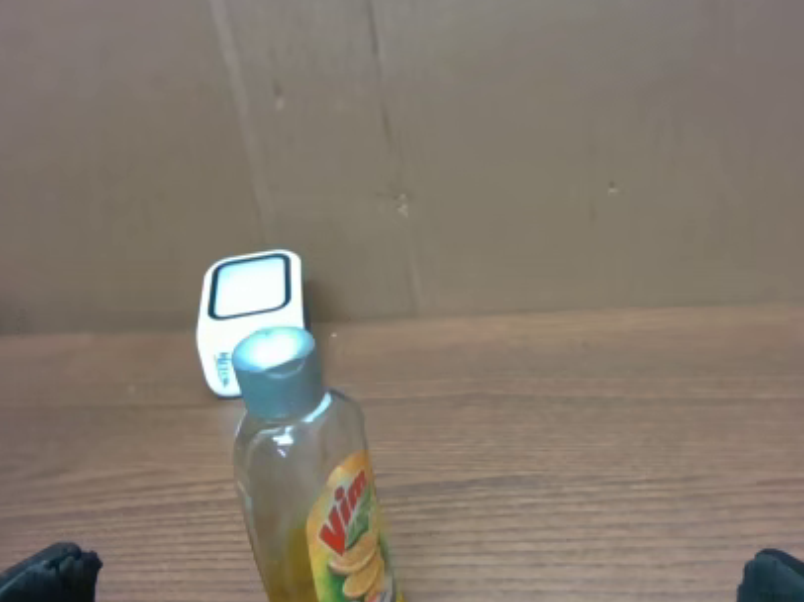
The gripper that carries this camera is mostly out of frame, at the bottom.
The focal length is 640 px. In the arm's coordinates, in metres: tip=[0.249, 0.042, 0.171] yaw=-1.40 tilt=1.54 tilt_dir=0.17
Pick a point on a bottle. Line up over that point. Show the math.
Bottle: at (317, 525)
Going straight down, the gripper lands: below the picture
Gap right in the picture: about -0.057 m
Gap up in the picture: about 0.119 m
Picture right, in the arm's axes = (cos(yaw), sin(yaw)) = (cos(-1.40), sin(-1.40)) = (0.170, -0.985)
Picture up, in the arm's axes = (-sin(yaw), cos(yaw)) = (0.985, 0.170)
Move = gap right * picture right + gap up * picture up = -0.057 * (0.170, -0.985) + 0.119 * (0.985, 0.170) = (0.108, 0.076) m
New position = tip + move = (0.249, 0.042) + (0.108, 0.076) = (0.357, 0.118) m
Distance to move = sqrt(0.108^2 + 0.076^2) = 0.132 m
Already lined up (within 0.02 m)? 0.132 >= 0.02, so no
